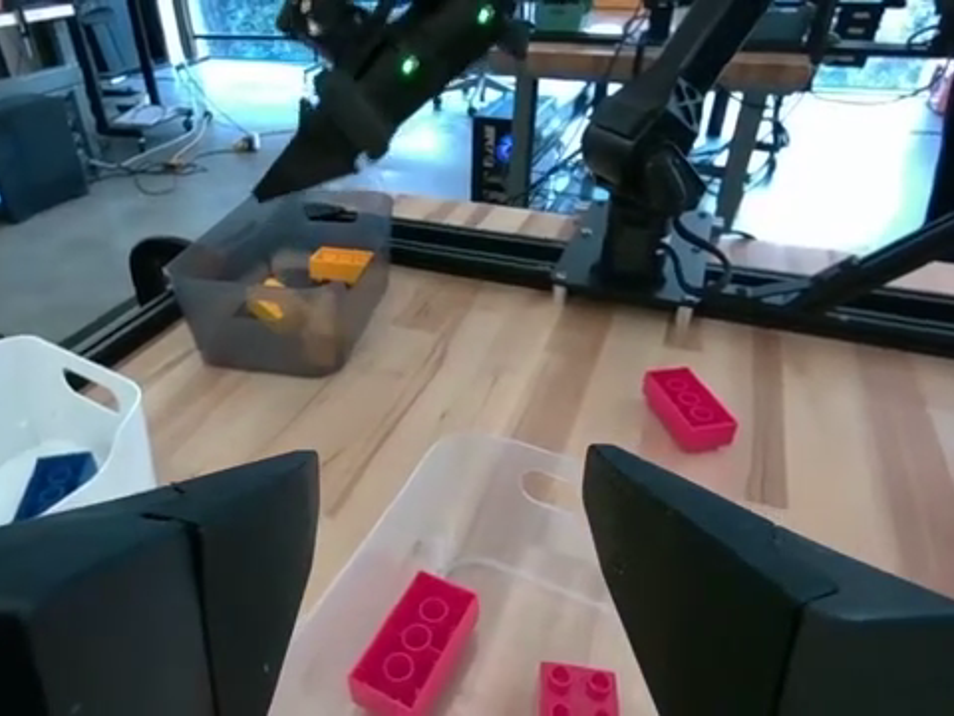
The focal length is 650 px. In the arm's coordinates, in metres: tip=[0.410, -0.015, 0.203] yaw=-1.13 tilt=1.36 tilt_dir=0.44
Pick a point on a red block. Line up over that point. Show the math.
Red block: at (400, 675)
Spot straight below the gripper: below the image
Offset right in the image ≈ -0.008 m
Offset up in the image ≈ 0.083 m
Image right, in the arm's axes = (cos(yaw), sin(yaw)) = (cos(-1.13), sin(-1.13)) = (0.427, -0.904)
Image up, in the arm's axes = (-sin(yaw), cos(yaw)) = (0.904, 0.427)
Move = offset right * image right + offset up * image up = -0.008 * (0.427, -0.904) + 0.083 * (0.904, 0.427) = (0.072, 0.043) m
Goal = tip + move = (0.410, -0.015) + (0.072, 0.043) = (0.482, 0.028) m
Length of the move = sqrt(0.072^2 + 0.043^2) = 0.084 m
Lined up already (within 0.02 m)? 0.084 >= 0.02, so no
